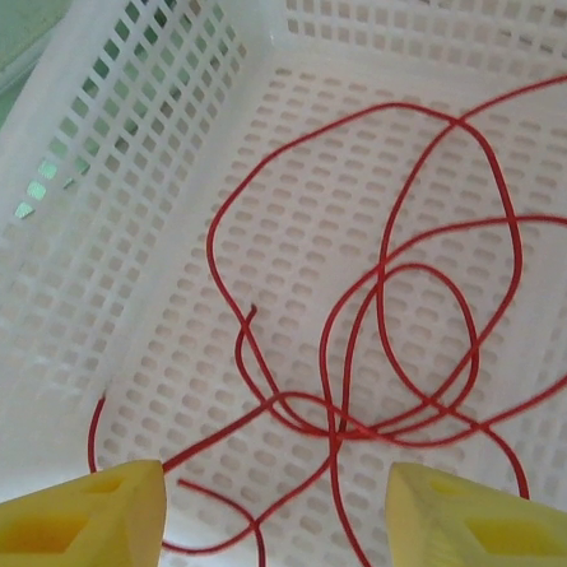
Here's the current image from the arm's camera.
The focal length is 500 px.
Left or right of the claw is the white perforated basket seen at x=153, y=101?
left
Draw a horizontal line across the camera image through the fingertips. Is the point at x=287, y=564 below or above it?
below
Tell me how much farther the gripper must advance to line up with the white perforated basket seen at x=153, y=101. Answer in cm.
19.4
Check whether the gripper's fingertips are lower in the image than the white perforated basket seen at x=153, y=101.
yes
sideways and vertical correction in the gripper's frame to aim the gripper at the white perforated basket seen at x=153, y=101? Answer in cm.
left 6.0 and up 5.2
